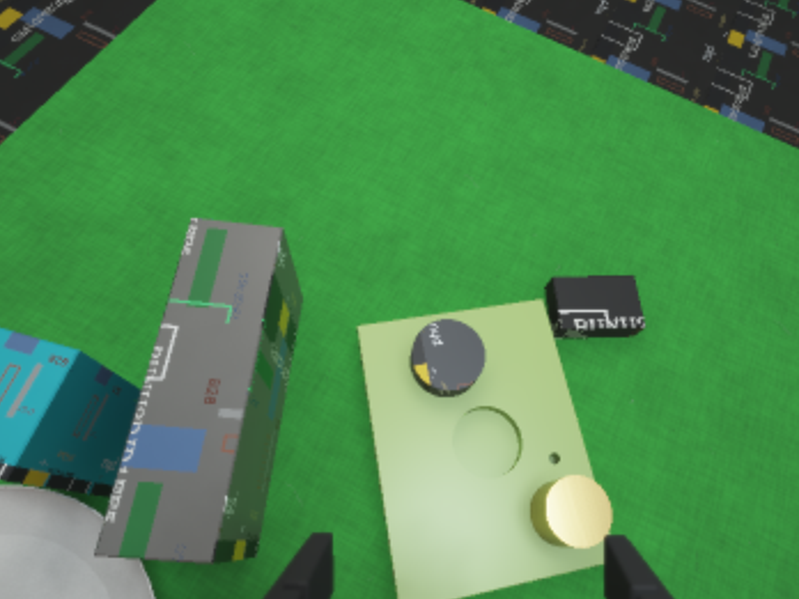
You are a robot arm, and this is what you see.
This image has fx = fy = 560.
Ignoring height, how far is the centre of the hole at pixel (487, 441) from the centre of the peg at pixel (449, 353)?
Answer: 2.1 in
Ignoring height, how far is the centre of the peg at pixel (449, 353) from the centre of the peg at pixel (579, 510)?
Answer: 4.2 in
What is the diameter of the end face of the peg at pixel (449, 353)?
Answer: 1.7 in
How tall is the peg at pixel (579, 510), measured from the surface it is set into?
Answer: 1.3 in
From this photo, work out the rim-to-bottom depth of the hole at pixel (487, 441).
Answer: 0.4 in
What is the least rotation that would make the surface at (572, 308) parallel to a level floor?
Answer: 0°
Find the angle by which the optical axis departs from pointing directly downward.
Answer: 23°
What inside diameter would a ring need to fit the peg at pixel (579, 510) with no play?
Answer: 1.4 in
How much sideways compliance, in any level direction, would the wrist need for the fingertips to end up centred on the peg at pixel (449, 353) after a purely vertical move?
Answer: 4.2 in
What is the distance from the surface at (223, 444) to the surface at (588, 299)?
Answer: 9.4 in
